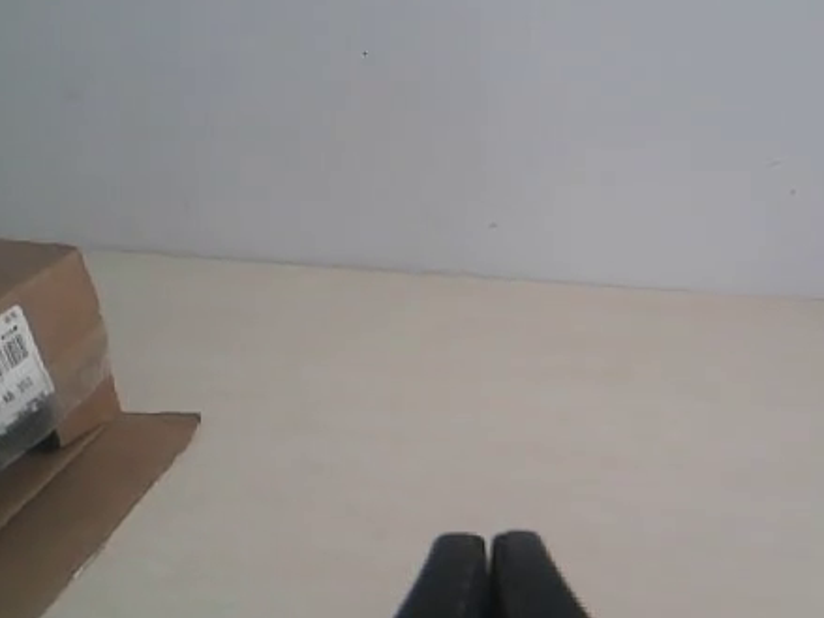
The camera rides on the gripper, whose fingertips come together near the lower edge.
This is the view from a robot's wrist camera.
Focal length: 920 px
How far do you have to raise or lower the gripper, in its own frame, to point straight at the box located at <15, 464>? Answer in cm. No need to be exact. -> down 13 cm
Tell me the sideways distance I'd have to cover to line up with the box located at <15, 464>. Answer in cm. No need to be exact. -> left 22 cm
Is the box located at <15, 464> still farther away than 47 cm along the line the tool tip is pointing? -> no
